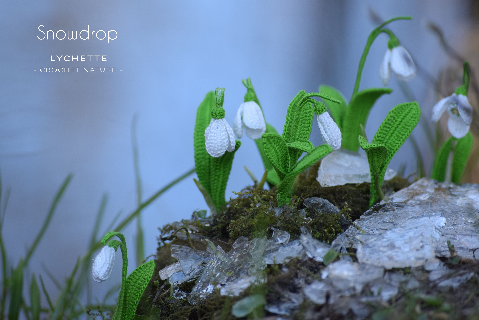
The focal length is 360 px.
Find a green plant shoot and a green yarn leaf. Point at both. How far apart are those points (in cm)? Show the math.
Green plant shoot: at (295, 142), depth: about 20.0 cm
Green yarn leaf: at (199, 140), depth: about 23.6 cm
Offset across the image: about 5.7 cm
Depth offset = 23.6 - 20.0 = 3.6 cm
Total distance = sqrt(offset across the image^2 + depth offset^2) = sqrt(5.7^2 + 3.6^2) = 6.7 cm
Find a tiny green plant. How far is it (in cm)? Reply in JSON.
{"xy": [368, 95], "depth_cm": 25.3}
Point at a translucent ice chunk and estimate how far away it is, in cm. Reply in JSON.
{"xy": [346, 169], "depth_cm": 23.4}
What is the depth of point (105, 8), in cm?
36.4
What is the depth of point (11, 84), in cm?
35.0
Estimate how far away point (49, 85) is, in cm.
36.5
